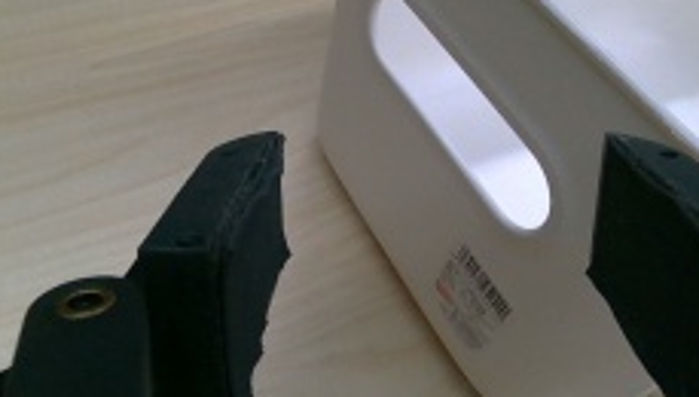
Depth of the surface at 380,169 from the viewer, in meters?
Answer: 0.235
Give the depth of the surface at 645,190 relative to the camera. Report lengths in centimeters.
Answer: 8.6
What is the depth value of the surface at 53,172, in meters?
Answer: 0.264
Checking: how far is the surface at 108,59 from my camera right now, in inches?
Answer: 11.9
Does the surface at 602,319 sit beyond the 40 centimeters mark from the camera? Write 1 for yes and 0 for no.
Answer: 0
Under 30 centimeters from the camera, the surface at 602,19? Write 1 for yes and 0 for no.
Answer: 0
